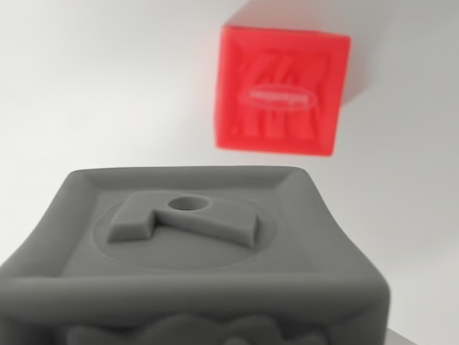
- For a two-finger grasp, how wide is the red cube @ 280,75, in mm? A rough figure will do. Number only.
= 55
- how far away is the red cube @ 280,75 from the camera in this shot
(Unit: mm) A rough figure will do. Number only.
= 218
